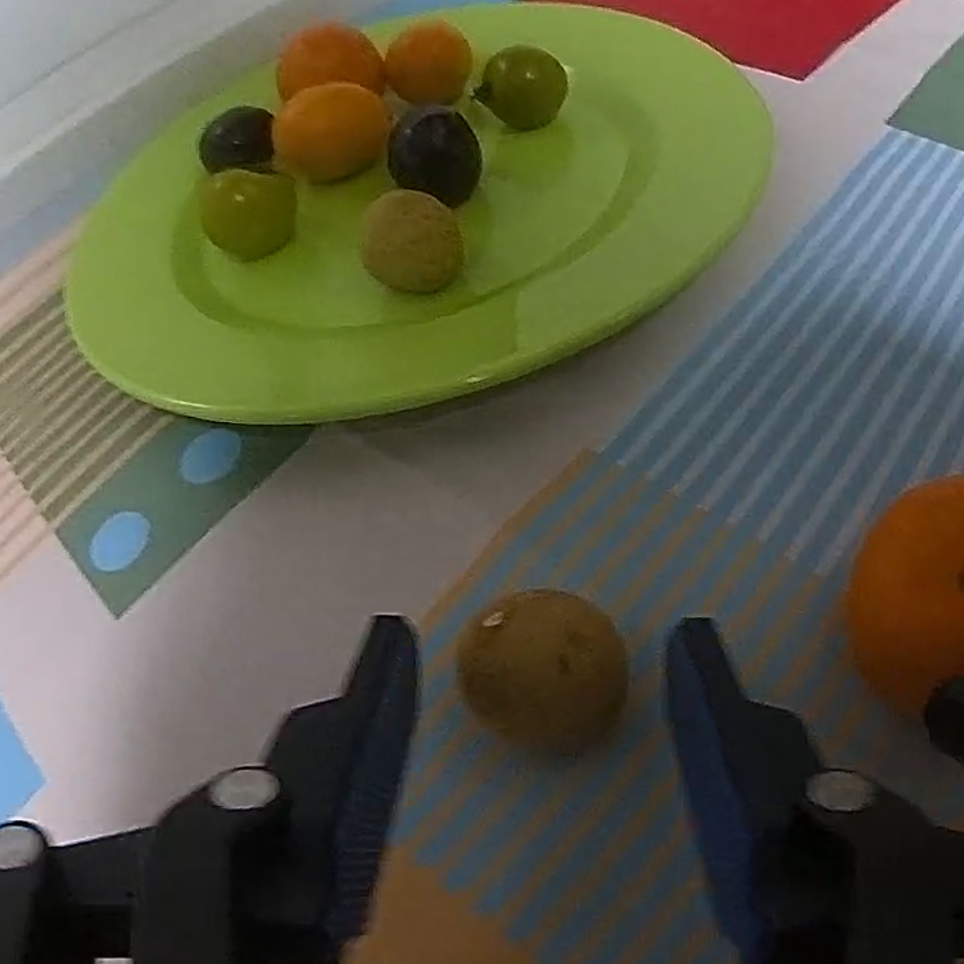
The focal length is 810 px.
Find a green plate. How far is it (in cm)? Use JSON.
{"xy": [654, 173], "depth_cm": 21.7}
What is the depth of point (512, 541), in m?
0.16
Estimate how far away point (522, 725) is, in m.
0.12
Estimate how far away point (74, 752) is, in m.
0.14
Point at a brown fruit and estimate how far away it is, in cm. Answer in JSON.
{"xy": [542, 674], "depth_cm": 12.0}
